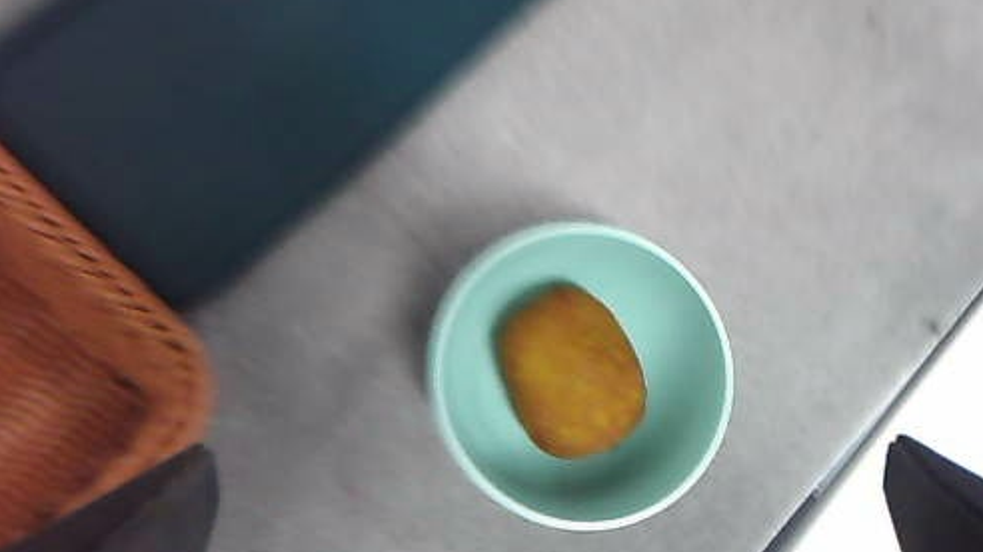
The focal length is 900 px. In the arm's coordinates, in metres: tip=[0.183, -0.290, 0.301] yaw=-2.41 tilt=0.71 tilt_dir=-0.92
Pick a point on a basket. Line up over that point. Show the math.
Basket: at (52, 381)
Where the gripper would land: (515, 544)
Error right in the image ≈ -0.196 m
Error up in the image ≈ 0.066 m
Image right, in the arm's axes = (cos(yaw), sin(yaw)) = (cos(-2.41), sin(-2.41)) = (-0.744, -0.668)
Image up, in the arm's axes = (-sin(yaw), cos(yaw)) = (0.668, -0.744)
Move = error right × image right + error up × image up = -0.196 × (-0.744, -0.668) + 0.066 × (0.668, -0.744) = (0.190, 0.082) m
Target = tip + move = (0.183, -0.290) + (0.190, 0.082) = (0.373, -0.208) m
Length of the move = √(0.190² + 0.082²) = 0.207 m
Lined up before the move (within 0.02 m)? 0.207 ≥ 0.02, so no
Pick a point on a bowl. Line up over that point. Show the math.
Bowl: at (616, 487)
Where the gripper would land: (515, 544)
Error right in the image ≈ 0.040 m
Error up in the image ≈ 0.021 m
Image right, in the arm's axes = (cos(yaw), sin(yaw)) = (cos(-2.41), sin(-2.41)) = (-0.744, -0.668)
Image up, in the arm's axes = (-sin(yaw), cos(yaw)) = (0.668, -0.744)
Move = error right × image right + error up × image up = 0.040 × (-0.744, -0.668) + 0.021 × (0.668, -0.744) = (-0.016, -0.042) m
Target = tip + move = (0.183, -0.290) + (-0.016, -0.042) = (0.167, -0.332) m
Length of the move = √((-0.016)² + (-0.042)²) = 0.045 m
Lined up before the move (within 0.02 m)? 0.045 ≥ 0.02, so no
